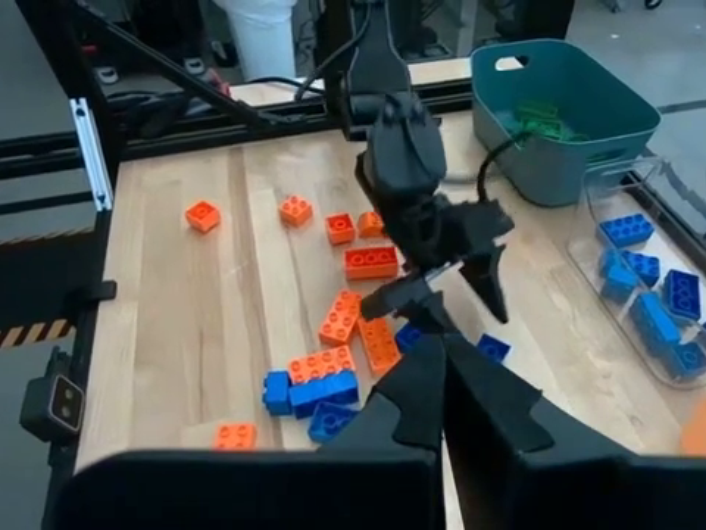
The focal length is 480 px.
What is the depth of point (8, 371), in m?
1.380
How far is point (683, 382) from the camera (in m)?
0.489
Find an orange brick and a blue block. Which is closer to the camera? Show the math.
Orange brick: pixel (340, 321), depth ≈ 51.4 cm
Blue block: pixel (333, 414), depth ≈ 44.6 cm
Comparison: 44.6 < 51.4
Closer: blue block
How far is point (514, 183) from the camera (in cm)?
69.6
